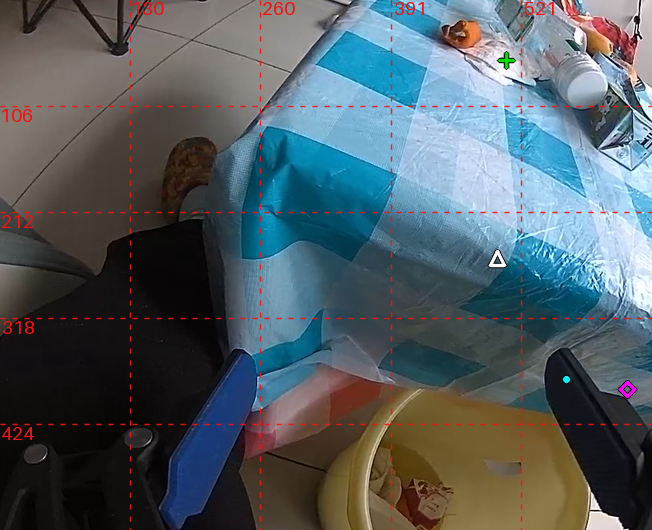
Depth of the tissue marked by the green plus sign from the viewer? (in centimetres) The depth is 25.0 centimetres.
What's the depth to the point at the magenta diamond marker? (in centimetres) It's roughly 22.2 centimetres from the lens.
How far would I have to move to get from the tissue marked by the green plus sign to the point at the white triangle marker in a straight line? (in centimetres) Roughly 18.8 centimetres.
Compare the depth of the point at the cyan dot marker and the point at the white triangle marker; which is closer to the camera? That's the point at the cyan dot marker.
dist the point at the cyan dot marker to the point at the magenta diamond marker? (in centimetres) It's about 20.7 centimetres.
